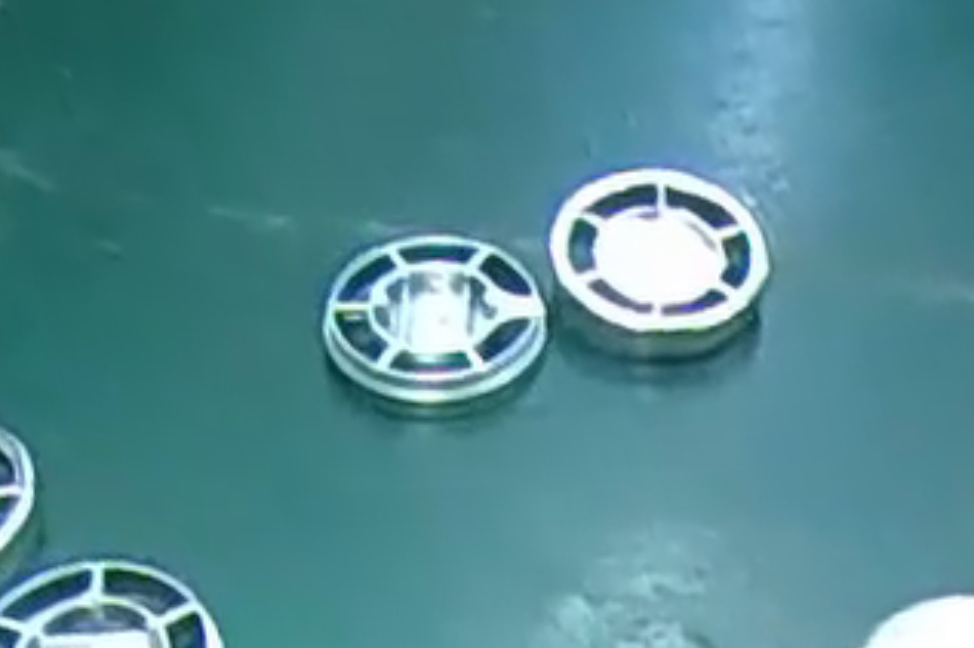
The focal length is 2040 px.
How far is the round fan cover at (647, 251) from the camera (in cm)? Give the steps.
Opposite edges: (548, 251), (769, 251)
True span ≈ 4.1 cm
Span in pixels = 769 − 548 = 221 px
Distance = focal length × true span / span in pixels = 2040 × 4.1 / 221 = 37.8 cm
